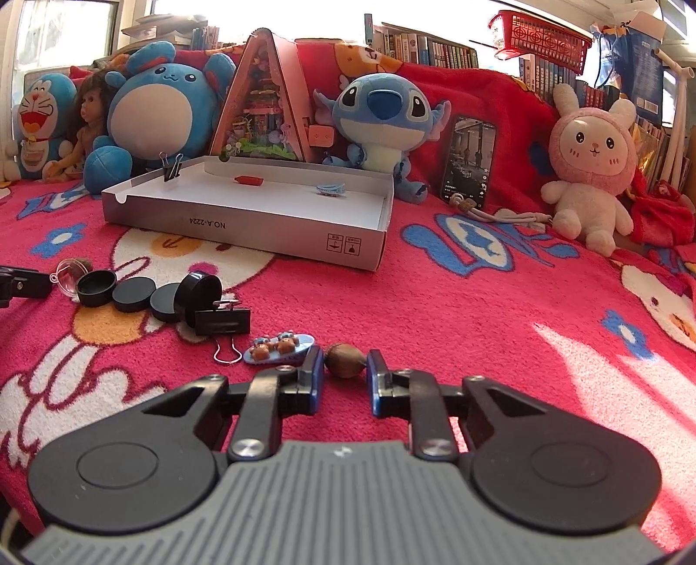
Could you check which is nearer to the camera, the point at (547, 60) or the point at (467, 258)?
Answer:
point at (467, 258)
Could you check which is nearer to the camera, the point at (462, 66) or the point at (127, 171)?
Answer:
point at (127, 171)
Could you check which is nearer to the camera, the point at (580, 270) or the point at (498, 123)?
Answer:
point at (580, 270)
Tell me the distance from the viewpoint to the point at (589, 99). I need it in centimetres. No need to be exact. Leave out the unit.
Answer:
44
